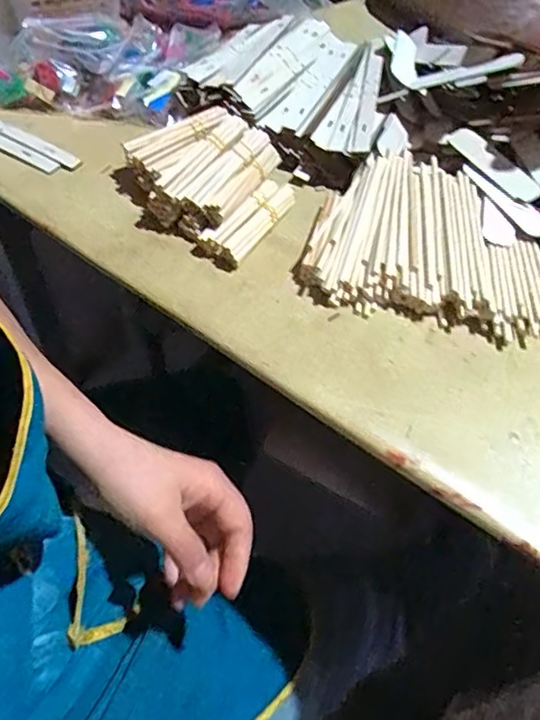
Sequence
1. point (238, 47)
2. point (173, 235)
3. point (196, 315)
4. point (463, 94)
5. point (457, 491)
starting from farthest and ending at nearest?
point (238, 47) → point (463, 94) → point (173, 235) → point (196, 315) → point (457, 491)

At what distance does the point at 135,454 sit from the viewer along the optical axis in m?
0.40

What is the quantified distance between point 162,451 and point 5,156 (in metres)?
0.33

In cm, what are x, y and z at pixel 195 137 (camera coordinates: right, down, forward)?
(-6.7, -20.1, 49.9)

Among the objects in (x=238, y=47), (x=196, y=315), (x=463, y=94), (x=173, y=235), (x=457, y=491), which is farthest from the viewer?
(x=238, y=47)

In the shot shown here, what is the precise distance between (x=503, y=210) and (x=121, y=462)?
385 millimetres

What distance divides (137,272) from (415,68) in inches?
14.95

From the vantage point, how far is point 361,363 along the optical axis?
1.363ft

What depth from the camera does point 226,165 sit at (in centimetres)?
48.9

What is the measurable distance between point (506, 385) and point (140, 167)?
354mm

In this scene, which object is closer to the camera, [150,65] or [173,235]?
[173,235]

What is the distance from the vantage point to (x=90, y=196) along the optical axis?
1.655 ft

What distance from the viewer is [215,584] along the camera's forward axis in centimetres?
40.8

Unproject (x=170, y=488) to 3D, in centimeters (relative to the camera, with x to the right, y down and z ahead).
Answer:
(-6.7, 8.6, 39.2)

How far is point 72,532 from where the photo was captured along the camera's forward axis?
402 mm

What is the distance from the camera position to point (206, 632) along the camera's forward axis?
0.50 metres

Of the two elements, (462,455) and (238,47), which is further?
(238,47)

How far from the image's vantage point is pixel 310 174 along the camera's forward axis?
1.740 ft

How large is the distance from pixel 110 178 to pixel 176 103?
0.370 ft

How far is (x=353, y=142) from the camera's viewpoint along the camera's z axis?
510 mm

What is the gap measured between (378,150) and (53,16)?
1.215 ft

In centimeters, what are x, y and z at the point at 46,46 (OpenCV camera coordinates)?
(-22.7, -31.9, 56.0)

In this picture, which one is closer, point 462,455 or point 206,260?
point 462,455
